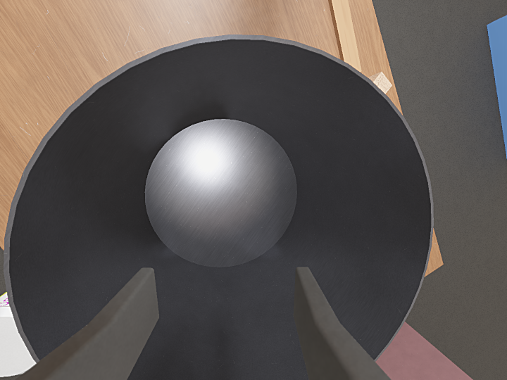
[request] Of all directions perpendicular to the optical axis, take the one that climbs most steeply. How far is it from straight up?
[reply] Around 73 deg
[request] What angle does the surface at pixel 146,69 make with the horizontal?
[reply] Around 90 deg
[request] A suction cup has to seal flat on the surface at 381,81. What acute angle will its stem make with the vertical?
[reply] Around 0 deg
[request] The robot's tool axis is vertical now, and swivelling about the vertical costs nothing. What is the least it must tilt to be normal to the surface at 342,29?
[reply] Around 0 deg
